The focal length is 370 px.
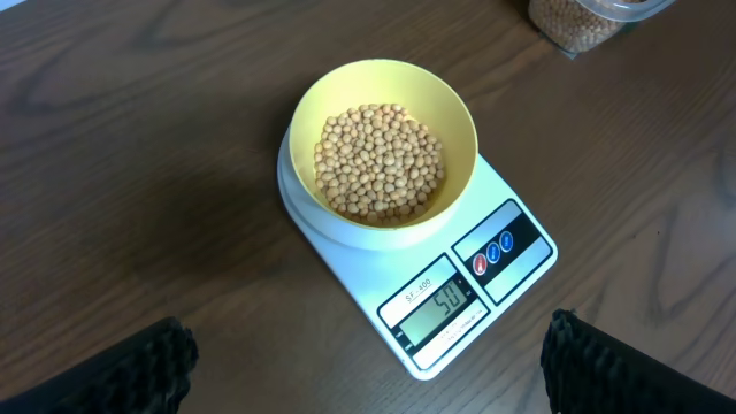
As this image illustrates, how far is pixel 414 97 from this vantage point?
0.272 meters

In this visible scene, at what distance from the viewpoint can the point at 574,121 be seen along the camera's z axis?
355 millimetres

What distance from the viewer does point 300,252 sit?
291 millimetres

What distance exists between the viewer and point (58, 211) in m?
0.285

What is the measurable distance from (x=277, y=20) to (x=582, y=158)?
0.318 meters

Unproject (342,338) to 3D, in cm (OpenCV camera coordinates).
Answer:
(-2.1, 9.6, 27.3)

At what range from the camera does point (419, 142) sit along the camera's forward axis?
0.275 metres

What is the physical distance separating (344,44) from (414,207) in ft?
0.634

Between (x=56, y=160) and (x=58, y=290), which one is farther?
(x=56, y=160)

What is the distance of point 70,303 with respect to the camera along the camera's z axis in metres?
0.264

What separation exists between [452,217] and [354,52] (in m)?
0.189

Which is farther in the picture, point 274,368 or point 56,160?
point 56,160

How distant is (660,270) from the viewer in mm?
313

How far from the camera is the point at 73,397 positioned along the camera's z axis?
0.060 m

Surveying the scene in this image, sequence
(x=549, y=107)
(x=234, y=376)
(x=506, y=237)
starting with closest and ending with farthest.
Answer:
(x=234, y=376) < (x=506, y=237) < (x=549, y=107)

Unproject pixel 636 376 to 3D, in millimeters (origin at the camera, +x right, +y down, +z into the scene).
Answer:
(48, 31, 67)

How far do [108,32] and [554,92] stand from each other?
0.426 m

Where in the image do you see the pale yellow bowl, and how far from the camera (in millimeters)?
[383,150], 269 millimeters

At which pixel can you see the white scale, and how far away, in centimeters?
(461,286), 27.4 centimeters
